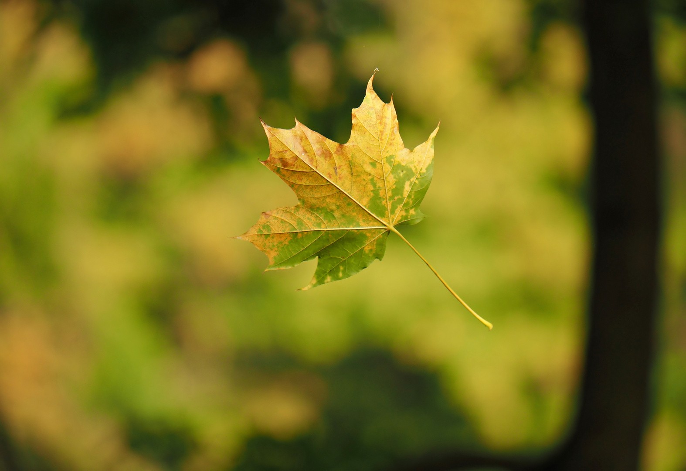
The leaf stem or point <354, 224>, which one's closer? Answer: The leaf stem
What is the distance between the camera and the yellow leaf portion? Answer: About 27 centimetres
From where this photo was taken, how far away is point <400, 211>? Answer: About 27 centimetres
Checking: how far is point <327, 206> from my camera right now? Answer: About 27 centimetres
